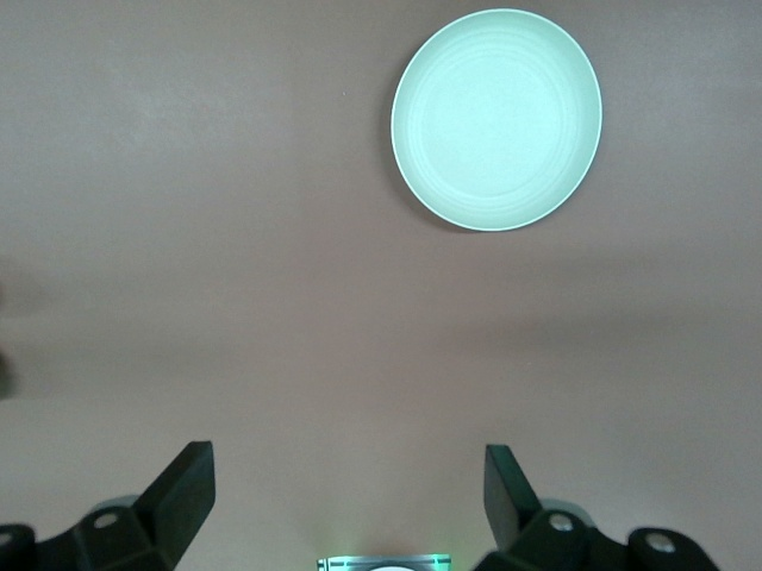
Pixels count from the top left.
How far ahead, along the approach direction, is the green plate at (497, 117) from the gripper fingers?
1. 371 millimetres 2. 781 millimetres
1
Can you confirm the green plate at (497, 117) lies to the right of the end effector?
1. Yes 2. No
1
